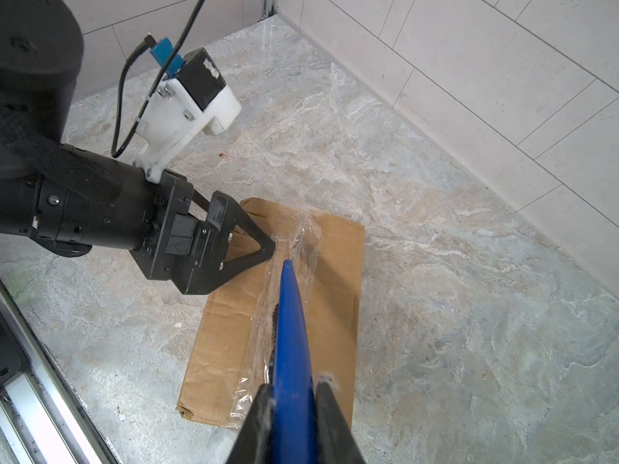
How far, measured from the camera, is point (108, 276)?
1.097 feet

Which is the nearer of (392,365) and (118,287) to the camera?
(118,287)

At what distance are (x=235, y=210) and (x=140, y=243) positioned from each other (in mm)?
71

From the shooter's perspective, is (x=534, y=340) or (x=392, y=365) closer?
(x=392, y=365)

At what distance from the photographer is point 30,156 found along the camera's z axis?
0.108m

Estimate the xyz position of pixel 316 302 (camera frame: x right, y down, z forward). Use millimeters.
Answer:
(4, 58, 221)

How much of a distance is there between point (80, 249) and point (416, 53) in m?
0.624

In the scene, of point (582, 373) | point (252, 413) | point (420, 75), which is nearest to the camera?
point (252, 413)

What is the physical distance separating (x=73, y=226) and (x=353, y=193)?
0.410 metres

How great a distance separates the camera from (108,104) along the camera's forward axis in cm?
45.4

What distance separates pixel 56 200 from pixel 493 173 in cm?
67.6

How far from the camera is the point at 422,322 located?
409 mm

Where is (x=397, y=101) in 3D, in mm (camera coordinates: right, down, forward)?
(193, -271, 624)

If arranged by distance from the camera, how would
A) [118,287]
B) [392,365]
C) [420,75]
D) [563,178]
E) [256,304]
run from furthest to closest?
[420,75], [563,178], [392,365], [118,287], [256,304]

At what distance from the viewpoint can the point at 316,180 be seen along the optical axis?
0.480 metres

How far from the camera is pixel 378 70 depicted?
616 mm

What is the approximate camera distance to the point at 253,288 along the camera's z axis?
8.47 inches

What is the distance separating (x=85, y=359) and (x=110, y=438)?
92 millimetres

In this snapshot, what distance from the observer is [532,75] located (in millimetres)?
461

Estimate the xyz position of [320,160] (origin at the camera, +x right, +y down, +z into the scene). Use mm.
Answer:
(17, -122, 503)

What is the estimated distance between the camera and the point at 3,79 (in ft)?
0.275

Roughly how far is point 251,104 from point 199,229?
425 mm
